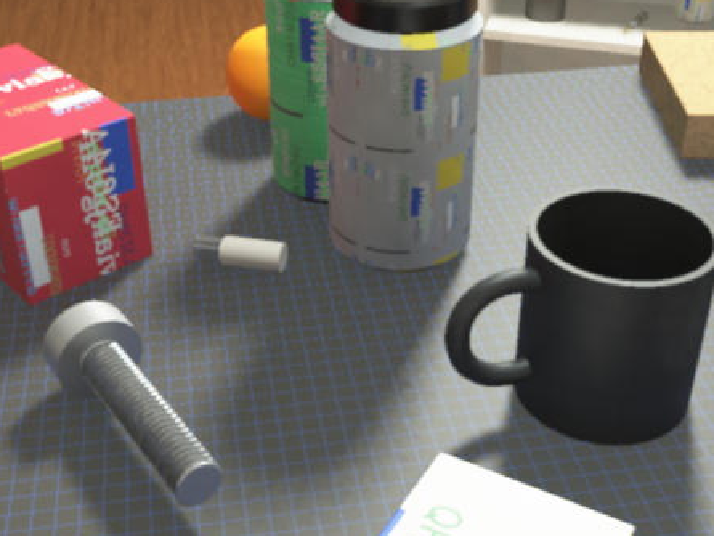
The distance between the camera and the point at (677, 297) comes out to 40 cm.
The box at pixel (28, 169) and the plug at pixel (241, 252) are 11 cm apart.
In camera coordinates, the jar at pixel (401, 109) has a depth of 49 cm.
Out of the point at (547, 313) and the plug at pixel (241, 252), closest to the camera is the point at (547, 313).
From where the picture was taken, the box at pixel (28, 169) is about 49 cm away.
